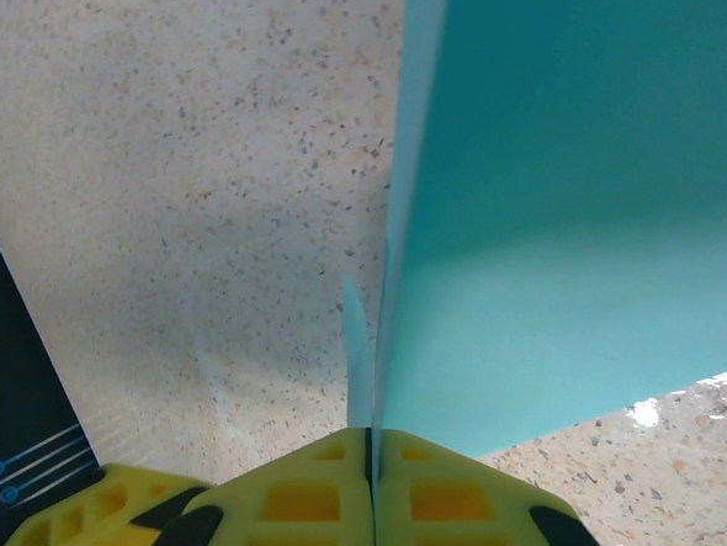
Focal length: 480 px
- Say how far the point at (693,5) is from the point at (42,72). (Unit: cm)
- Between the point at (693,5) and the point at (42,72), the distance is 35.2 cm.
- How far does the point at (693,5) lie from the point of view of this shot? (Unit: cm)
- From the lens, the point at (693,5) is about 9.5 cm away.
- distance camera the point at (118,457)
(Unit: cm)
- The point at (118,457) appears at a camera distance of 53.1 cm.
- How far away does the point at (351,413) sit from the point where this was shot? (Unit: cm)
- Relative to the camera, the point at (351,413) sits at a depth of 22.0 cm.
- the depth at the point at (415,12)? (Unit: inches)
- The estimated depth of the point at (415,12) from the camera is 5.2 in.
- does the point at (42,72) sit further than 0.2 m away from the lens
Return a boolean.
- true
